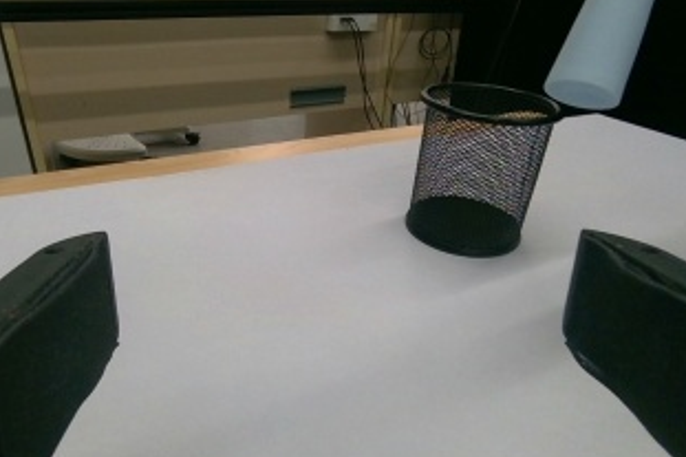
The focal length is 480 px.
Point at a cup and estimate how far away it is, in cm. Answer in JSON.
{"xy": [490, 122], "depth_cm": 27.9}
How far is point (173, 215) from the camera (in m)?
0.366
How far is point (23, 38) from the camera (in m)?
1.206
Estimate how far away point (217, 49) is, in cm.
142.4
